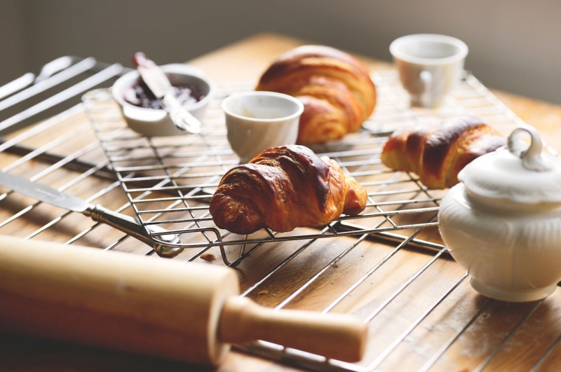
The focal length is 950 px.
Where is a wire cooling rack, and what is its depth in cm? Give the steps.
Position in the image: (207, 159)
Edges: (119, 180), (512, 127)
Apparent size = sqrt((512 - 119)^2 + (180 - 127)^2) = 397 px
Actual size: about 36.3 cm
Distance from the camera = focal length * actual size / apparent size = 950 * 36.3 / 397 = 86.9 cm
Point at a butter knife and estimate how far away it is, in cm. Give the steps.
Position in the image: (165, 94)
Edges: (135, 53), (194, 132)
Apparent size = sqrt((194 - 135)^2 + (132 - 53)^2) = 99 px
Actual size: about 9.4 cm
Distance from the camera = focal length * actual size / apparent size = 950 * 9.4 / 99 = 90.2 cm
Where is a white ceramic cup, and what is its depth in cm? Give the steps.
Position in the image: (261, 121)
Edges: (228, 130), (303, 110)
Apparent size = sqrt((303 - 228)^2 + (130 - 110)^2) = 78 px
Actual size: about 7.0 cm
Distance from the camera = focal length * actual size / apparent size = 950 * 7.0 / 78 = 85.3 cm
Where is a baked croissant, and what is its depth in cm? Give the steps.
Position in the image: (285, 193)
Edges: (211, 201), (360, 184)
Apparent size = sqrt((360 - 211)^2 + (201 - 184)^2) = 150 px
Actual size: about 11.5 cm
Distance from the camera = focal length * actual size / apparent size = 950 * 11.5 / 150 = 72.8 cm
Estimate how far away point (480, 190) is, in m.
0.654
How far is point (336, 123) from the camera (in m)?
0.910
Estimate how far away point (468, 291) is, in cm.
70.3
